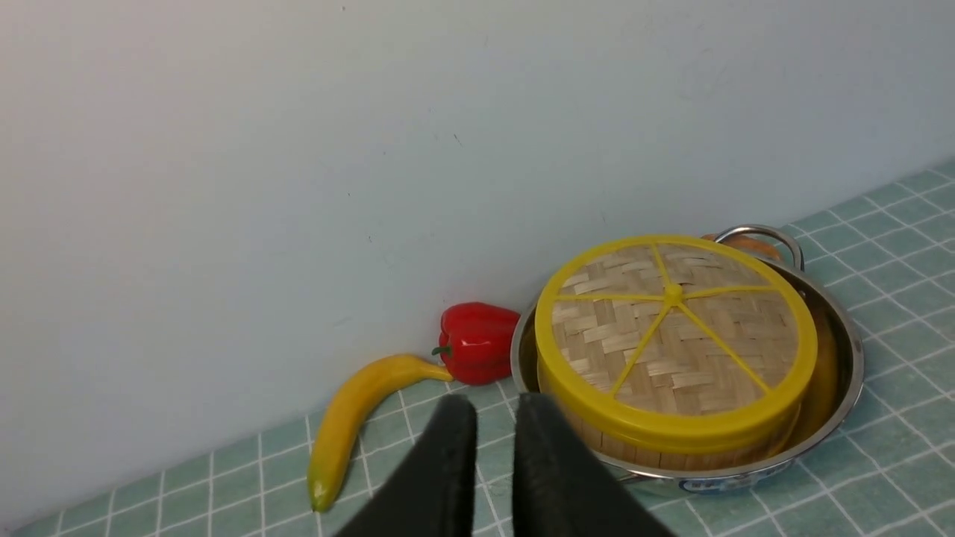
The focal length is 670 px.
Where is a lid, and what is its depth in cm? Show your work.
Position in the image: (677, 330)
Edges: (540, 348), (815, 336)
Size in the image = sqrt((815 - 540)^2 + (348 - 336)^2) = 275 px
Actual size: about 21.1 cm
Depth = focal length * actual size / size in the image = 670 * 21.1 / 275 = 51.4 cm
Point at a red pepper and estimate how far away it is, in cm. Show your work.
Position in the image: (479, 325)
Edges: (468, 383), (480, 303)
Size in the image = sqrt((480 - 468)^2 + (383 - 303)^2) = 81 px
Actual size: about 7.7 cm
Depth = focal length * actual size / size in the image = 670 * 7.7 / 81 = 63.7 cm
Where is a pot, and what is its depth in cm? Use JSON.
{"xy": [661, 482], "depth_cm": 47.5}
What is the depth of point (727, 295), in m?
0.55
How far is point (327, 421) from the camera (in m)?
0.60
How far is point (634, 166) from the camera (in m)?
0.66
